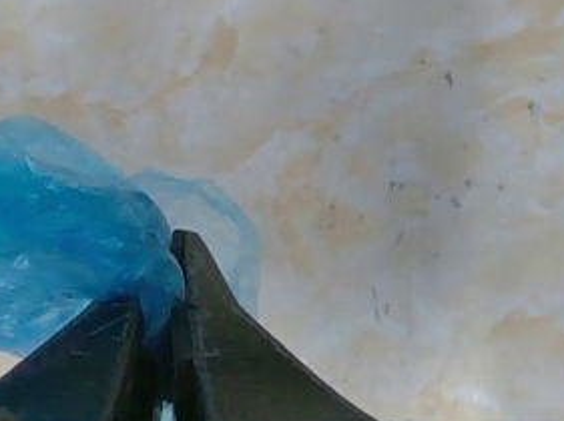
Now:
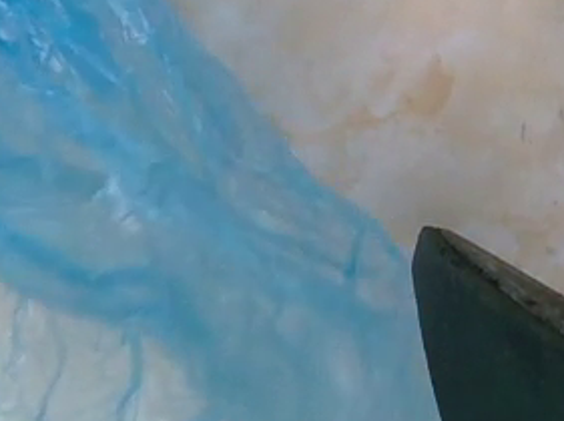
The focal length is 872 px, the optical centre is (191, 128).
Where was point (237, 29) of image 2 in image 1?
[60, 41]
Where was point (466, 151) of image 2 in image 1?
[259, 82]
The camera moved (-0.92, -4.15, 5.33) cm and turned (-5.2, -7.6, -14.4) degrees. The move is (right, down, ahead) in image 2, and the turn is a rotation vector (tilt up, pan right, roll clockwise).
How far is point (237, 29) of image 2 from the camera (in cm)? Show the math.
Same point in image 1: (60, 41)
Lens distortion: small
Corrected for the turn = (60, 41) rotated by (5.2, 7.6, 14.4) degrees = (210, -54)
Disparity in y = -54 - 29 = -83 px
Pixels from centre = -54 - 128 = -182 px
Depth = (focal length × move down - pixels from centre × move ahead) / disparity = (872 × (-4.15) - (-182) × 5.33) / (-83) = (-3618.8 - (-970.06)) / (-83) = -2648.74 / (-83) = 31.9 cm
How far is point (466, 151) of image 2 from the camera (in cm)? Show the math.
Same point in image 1: (259, 82)
Lens distortion: small
Corrected for the turn = (259, 82) rotated by (5.2, 7.6, 14.4) degrees = (397, 35)
Disparity in y = 35 - 151 = -116 px
Pixels from centre = 35 - 128 = -93 px
Depth = (focal length × move down - pixels from centre × move ahead) / disparity = (872 × (-4.15) - (-93) × 5.33) / (-116) = (-3618.8 - (-495.69)) / (-116) = -3123.11 / (-116) = 26.9 cm
